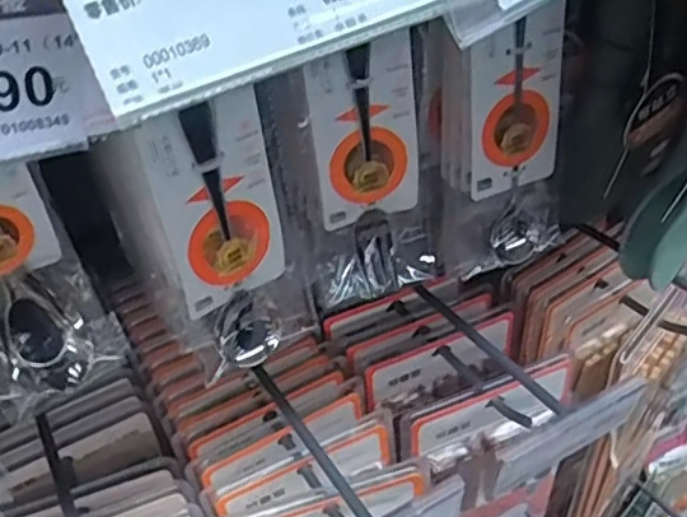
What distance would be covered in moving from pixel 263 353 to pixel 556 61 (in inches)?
8.85

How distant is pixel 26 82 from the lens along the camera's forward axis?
16.4 cm

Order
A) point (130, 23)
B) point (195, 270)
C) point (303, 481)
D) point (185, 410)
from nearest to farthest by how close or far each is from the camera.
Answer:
point (130, 23) → point (195, 270) → point (303, 481) → point (185, 410)

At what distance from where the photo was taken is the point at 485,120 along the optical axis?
397 mm

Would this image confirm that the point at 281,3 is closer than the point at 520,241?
Yes

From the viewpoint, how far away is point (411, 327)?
0.531 m

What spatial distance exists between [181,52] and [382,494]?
0.349 m

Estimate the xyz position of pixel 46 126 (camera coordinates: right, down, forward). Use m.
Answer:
(-0.070, -0.031, 0.172)

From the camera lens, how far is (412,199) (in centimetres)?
42.1

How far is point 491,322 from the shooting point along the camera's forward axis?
53.4 cm

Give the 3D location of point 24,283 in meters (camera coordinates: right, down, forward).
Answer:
(-0.148, 0.012, 0.337)

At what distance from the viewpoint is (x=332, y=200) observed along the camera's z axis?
40.0cm

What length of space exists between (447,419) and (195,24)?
1.187ft

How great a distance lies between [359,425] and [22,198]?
10.14 inches

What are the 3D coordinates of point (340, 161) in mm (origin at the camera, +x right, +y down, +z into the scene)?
(-2, -52, 387)

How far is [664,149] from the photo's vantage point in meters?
0.406

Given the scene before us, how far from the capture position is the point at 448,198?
17.32 inches

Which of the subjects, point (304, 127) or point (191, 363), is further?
point (191, 363)

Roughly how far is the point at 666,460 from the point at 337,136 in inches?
26.48

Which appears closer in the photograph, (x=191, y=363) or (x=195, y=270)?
(x=195, y=270)

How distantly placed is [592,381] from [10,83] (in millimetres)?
484

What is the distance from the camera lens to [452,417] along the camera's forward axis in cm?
47.0

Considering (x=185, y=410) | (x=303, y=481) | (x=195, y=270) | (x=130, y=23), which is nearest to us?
(x=130, y=23)
